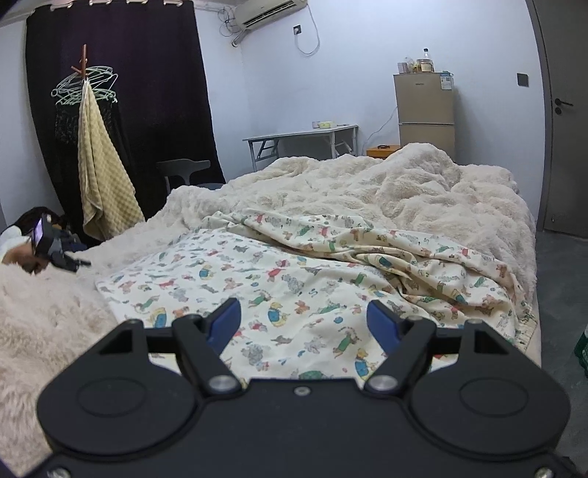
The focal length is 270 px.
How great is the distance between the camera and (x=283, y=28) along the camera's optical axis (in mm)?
2193

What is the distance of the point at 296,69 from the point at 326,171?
1692mm

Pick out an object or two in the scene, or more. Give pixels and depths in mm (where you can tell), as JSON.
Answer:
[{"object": "printed garment", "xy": [279, 279], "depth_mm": 319}, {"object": "cream fleece blanket", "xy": [404, 191], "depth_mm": 601}, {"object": "white sleeve", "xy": [11, 235]}]

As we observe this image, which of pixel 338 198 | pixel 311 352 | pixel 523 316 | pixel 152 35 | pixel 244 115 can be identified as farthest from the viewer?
pixel 244 115

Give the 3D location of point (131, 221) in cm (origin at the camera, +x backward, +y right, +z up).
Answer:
(-144.0, -105.9, 10.4)

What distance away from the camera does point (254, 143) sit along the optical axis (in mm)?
2615

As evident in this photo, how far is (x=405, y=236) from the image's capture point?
37.0 cm

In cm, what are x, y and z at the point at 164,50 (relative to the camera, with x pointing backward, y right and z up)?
(-179.4, -125.8, 170.2)

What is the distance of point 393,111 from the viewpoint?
1978mm

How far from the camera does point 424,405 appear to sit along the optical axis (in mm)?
46

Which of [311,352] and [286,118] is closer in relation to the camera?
[311,352]

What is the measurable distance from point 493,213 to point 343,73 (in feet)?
6.864

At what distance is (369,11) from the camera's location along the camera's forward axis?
166.2 cm

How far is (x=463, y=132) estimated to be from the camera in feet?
5.586

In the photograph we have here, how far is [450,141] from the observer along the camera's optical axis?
1.461 m

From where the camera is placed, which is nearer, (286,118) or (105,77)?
(105,77)

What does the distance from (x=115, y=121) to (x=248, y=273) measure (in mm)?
1701

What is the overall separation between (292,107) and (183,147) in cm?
115.7
